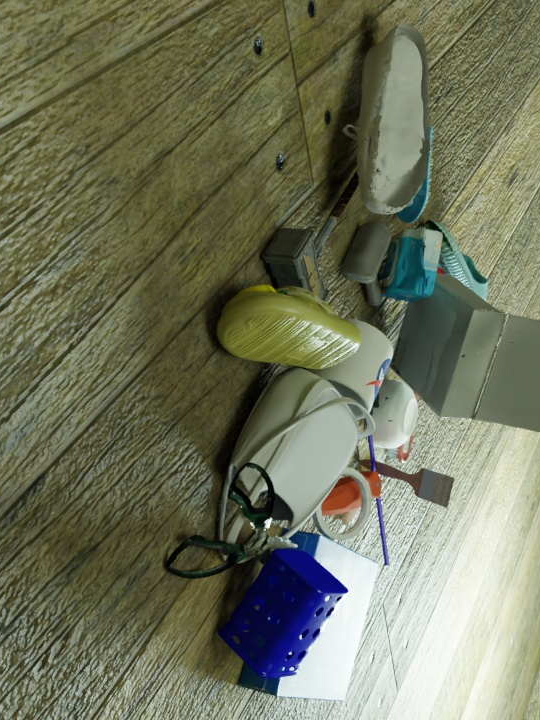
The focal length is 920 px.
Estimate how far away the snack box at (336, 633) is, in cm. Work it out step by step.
Edges: (326, 537), (280, 697)
True size parallel to the image plane: about 21.7 cm
Size in the image = sqrt((326 - 280)^2 + (697 - 537)^2) = 166 px
Depth = focal length * true size / size in the image = 920 * 21.7 / 166 = 120.3 cm
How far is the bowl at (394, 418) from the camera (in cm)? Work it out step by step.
Edges: (394, 379), (394, 449)
True size parallel to the image plane: about 10.3 cm
Size in the image = 449 - 379 = 70 px
Depth = focal length * true size / size in the image = 920 * 10.3 / 70 = 135.4 cm
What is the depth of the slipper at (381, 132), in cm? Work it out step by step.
Edges: (387, 34), (393, 214)
True size parallel to the image plane: about 22.2 cm
Size in the image = sqrt((393 - 387)^2 + (214 - 34)^2) = 180 px
Depth = focal length * true size / size in the image = 920 * 22.2 / 180 = 113.5 cm
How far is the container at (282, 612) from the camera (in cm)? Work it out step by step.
Edges: (317, 560), (248, 666)
True size parallel to the image plane: about 14.1 cm
Size in the image = sqrt((317 - 248)^2 + (666 - 560)^2) = 126 px
Depth = focal length * true size / size in the image = 920 * 14.1 / 126 = 103.0 cm
